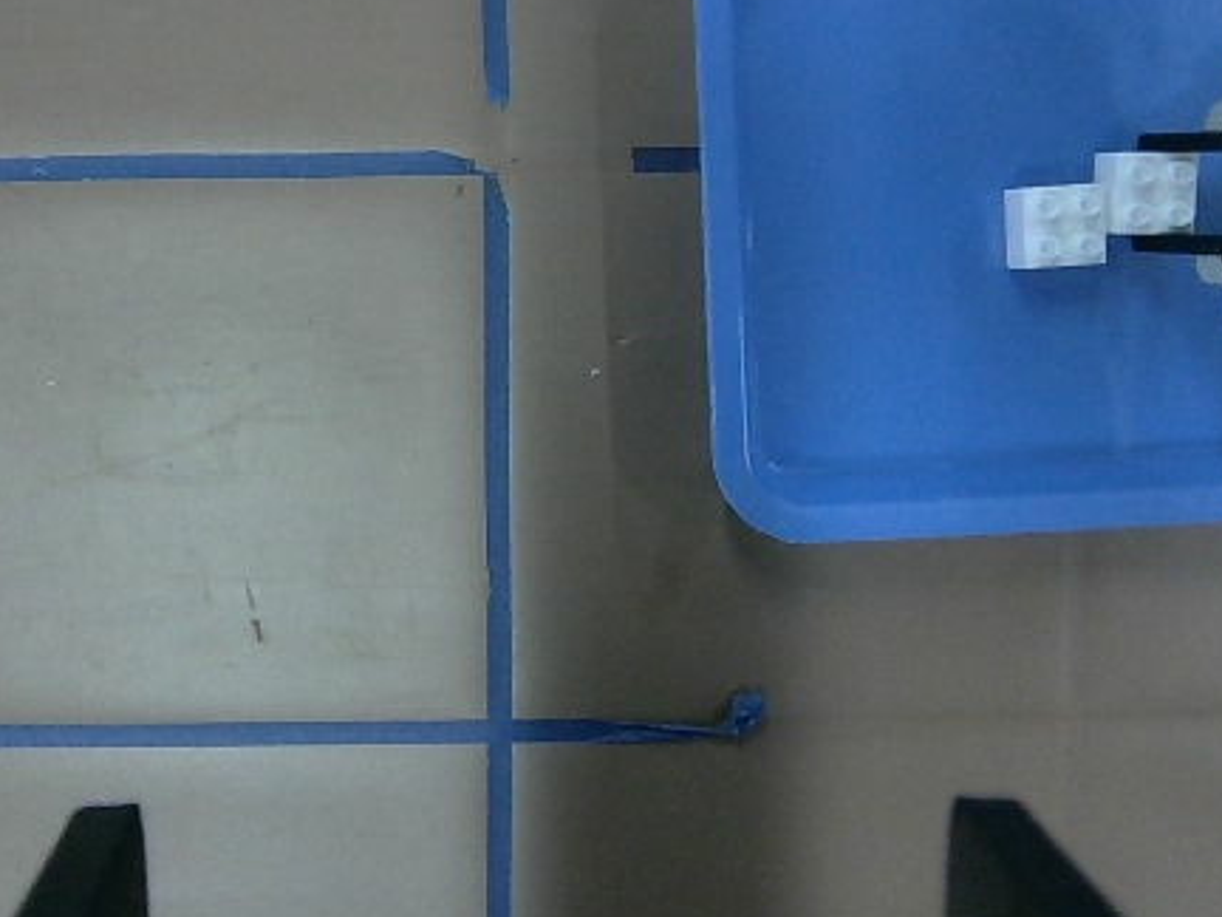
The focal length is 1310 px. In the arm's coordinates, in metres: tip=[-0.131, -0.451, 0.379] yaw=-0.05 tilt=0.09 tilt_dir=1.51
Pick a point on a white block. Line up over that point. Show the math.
White block: at (1056, 219)
Where the gripper would land: (489, 458)
Error right in the image: about 0.225 m
Error up in the image: about 0.092 m
Image right, in the arm's axes = (cos(yaw), sin(yaw)) = (cos(-0.05), sin(-0.05)) = (0.999, -0.050)
Image up, in the arm's axes = (-sin(yaw), cos(yaw)) = (0.050, 0.999)
Move = error right * image right + error up * image up = 0.225 * (0.999, -0.050) + 0.092 * (0.050, 0.999) = (0.229, 0.081) m
New position = tip + move = (-0.131, -0.451) + (0.229, 0.081) = (0.098, -0.370) m
Distance to move = sqrt(0.229^2 + 0.081^2) = 0.243 m
Already lined up (within 0.02 m)? 0.243 >= 0.02, so no
